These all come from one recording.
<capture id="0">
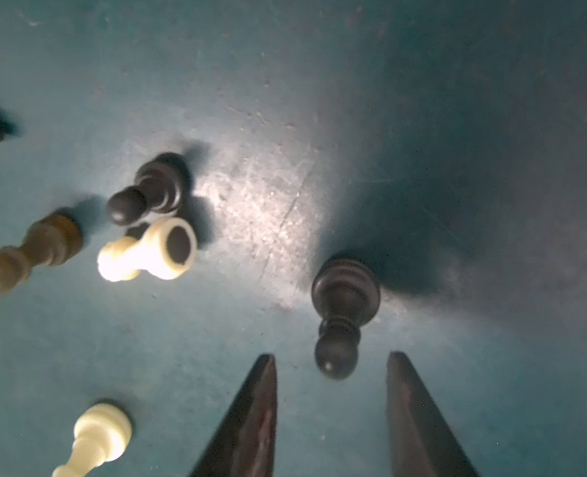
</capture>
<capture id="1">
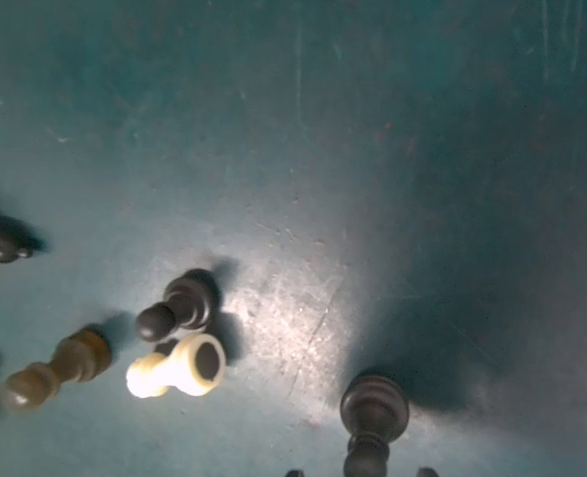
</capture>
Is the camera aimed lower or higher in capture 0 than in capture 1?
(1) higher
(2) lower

(2)

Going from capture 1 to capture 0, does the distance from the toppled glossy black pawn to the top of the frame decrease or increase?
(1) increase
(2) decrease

(2)

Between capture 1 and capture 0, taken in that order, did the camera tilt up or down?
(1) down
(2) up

(1)

